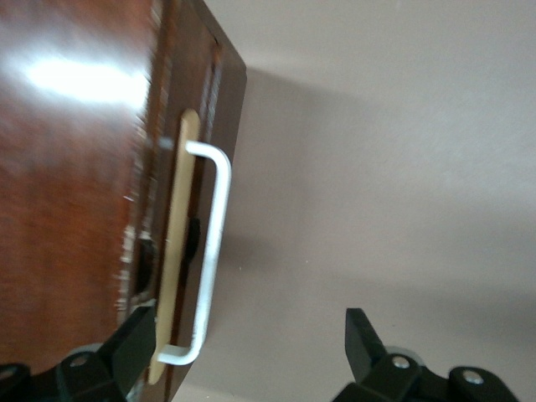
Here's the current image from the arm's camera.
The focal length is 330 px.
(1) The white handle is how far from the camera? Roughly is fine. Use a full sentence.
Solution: From where the picture was taken, the white handle is about 9 in away.
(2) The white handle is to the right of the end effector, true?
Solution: No.
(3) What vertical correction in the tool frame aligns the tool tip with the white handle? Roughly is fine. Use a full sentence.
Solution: According to the wrist camera, the white handle sits relative to the claw's center line at 2 in down.
